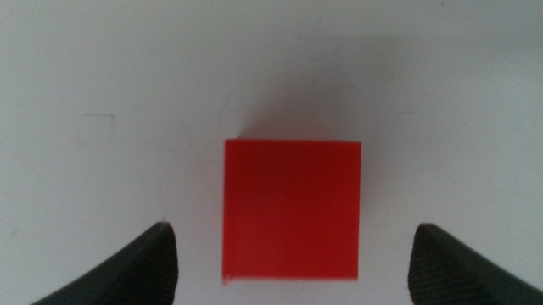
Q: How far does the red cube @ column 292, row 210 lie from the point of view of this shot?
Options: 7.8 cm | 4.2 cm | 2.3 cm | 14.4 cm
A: 14.4 cm
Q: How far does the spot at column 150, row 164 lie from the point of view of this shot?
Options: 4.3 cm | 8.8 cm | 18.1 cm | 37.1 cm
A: 18.1 cm
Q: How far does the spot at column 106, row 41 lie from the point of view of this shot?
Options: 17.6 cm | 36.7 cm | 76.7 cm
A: 17.6 cm
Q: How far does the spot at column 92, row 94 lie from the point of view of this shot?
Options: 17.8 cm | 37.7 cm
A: 17.8 cm
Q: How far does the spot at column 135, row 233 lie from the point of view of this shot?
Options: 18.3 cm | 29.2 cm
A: 18.3 cm
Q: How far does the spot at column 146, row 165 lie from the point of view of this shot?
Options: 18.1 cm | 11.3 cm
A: 18.1 cm
